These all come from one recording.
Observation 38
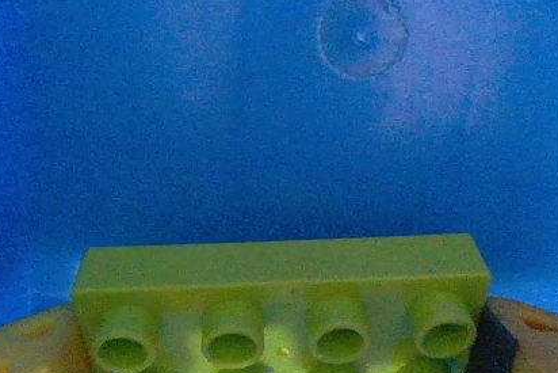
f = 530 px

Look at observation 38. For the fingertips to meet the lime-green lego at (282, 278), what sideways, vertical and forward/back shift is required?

It's 1 mm left, 17 mm up and 6 mm back.

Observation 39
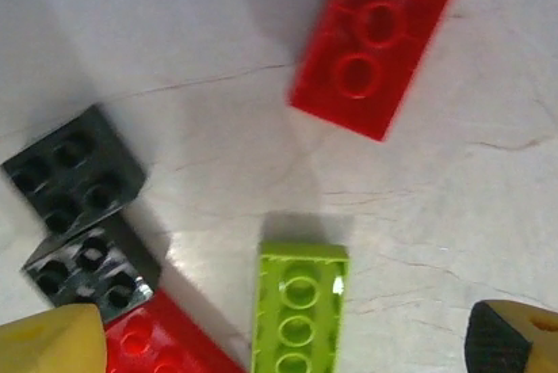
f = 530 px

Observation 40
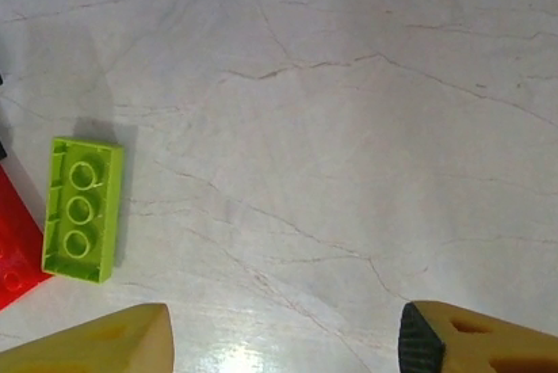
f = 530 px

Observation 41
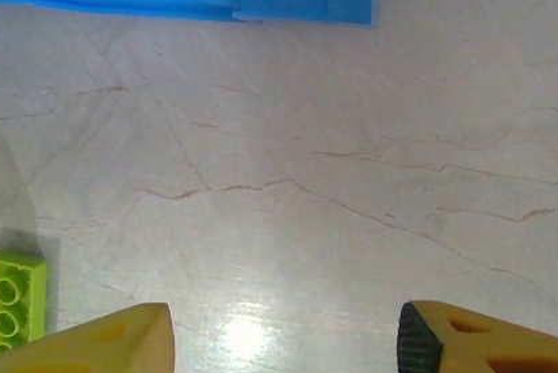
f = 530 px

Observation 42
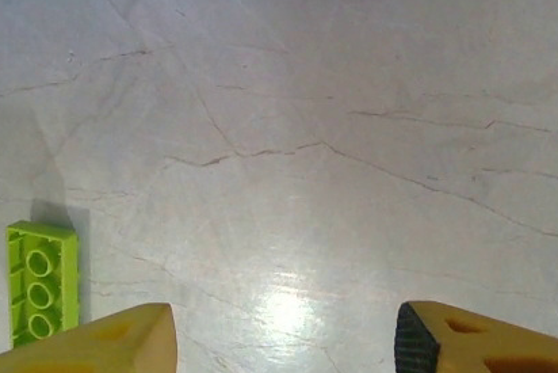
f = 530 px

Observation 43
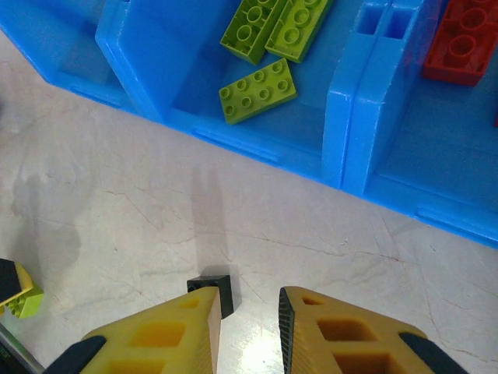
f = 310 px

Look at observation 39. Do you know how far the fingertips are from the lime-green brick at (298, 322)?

approx 108 mm

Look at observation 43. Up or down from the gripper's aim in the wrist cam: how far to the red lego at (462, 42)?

Jog 70 mm up.

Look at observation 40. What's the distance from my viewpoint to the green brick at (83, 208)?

That's 248 mm.

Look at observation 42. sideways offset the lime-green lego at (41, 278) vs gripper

112 mm left.

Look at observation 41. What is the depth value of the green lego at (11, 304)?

That's 243 mm.

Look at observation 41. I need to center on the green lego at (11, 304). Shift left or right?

Looks like left.

